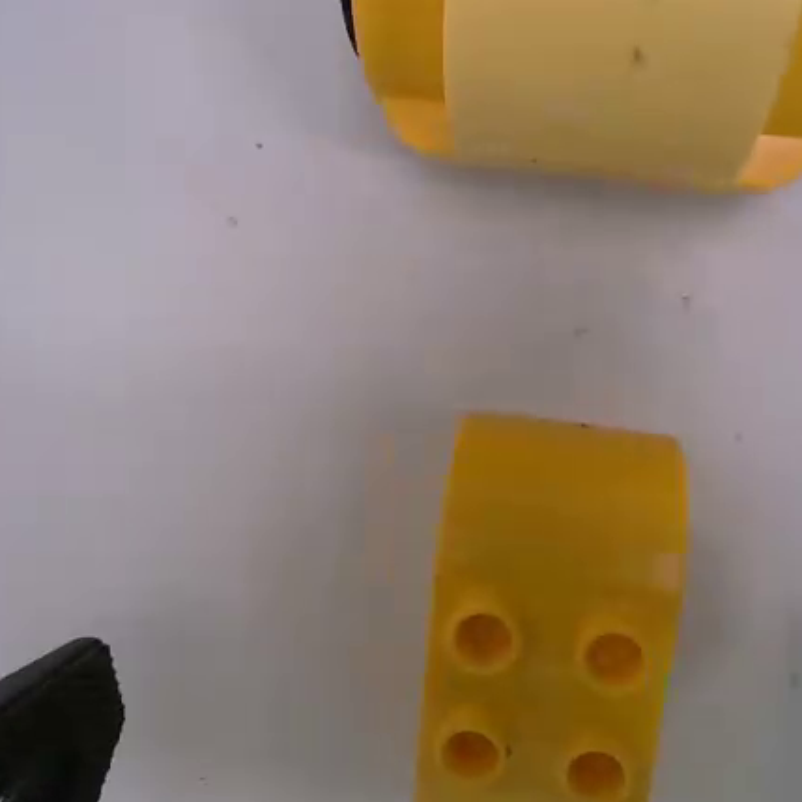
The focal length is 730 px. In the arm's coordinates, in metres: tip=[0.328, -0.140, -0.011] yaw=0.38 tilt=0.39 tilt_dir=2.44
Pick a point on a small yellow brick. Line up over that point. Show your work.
Small yellow brick: at (552, 574)
Where the gripper would land: (474, 675)
Error right in the image ≈ 0.010 m
Error up in the image ≈ 0.014 m
Image right, in the arm's axes = (cos(yaw), sin(yaw)) = (cos(0.38), sin(0.38)) = (0.929, 0.371)
Image up, in the arm's axes = (-sin(yaw), cos(yaw)) = (-0.371, 0.929)
Move = error right × image right + error up × image up = 0.010 × (0.929, 0.371) + 0.014 × (-0.371, 0.929) = (0.004, 0.017) m
Target = tip + move = (0.328, -0.140) + (0.004, 0.017) = (0.332, -0.123) m
Distance to move = √(0.004² + 0.017²) = 0.017 m
Lined up already (within 0.02 m)? 0.017 < 0.02, so yes
